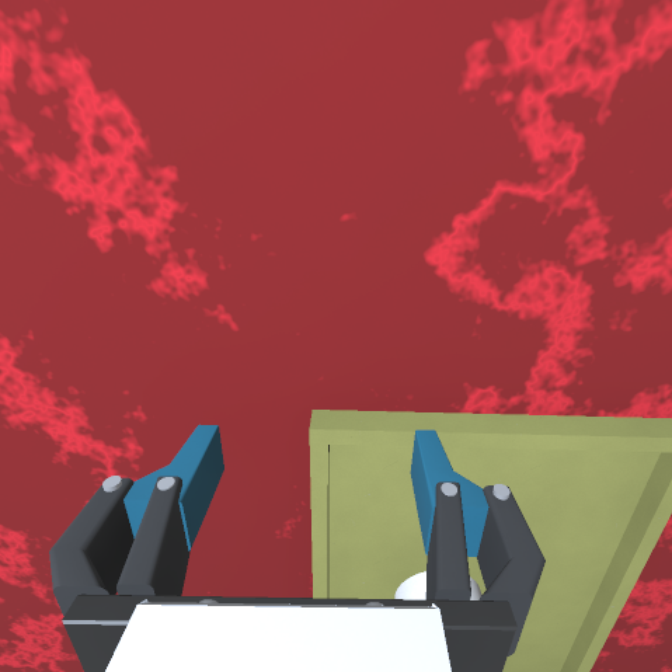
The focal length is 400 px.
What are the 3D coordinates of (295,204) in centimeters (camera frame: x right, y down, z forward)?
(-1.3, -4.2, 12.6)

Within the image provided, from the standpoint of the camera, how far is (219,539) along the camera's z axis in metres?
0.196

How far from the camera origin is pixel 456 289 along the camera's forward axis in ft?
0.445

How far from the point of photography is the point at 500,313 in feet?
0.455

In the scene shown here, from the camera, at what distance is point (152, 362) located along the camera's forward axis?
154mm

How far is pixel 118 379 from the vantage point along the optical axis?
0.518 ft

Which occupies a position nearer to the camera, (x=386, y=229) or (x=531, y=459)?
(x=386, y=229)

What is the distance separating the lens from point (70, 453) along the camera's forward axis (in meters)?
0.175

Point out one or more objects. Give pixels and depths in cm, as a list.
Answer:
- tray (556,493): 17.1 cm

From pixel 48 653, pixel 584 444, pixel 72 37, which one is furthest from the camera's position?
pixel 48 653

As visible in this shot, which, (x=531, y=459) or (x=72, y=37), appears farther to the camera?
(x=531, y=459)

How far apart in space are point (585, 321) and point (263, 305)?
0.380ft

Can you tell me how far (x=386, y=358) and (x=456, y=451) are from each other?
0.170 ft

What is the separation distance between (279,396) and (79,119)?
10.9 centimetres

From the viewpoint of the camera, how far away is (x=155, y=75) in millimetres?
113

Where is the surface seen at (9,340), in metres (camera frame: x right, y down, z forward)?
(-0.119, 0.002, 0.152)

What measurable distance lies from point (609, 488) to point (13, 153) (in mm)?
252

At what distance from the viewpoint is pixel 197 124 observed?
11.7cm
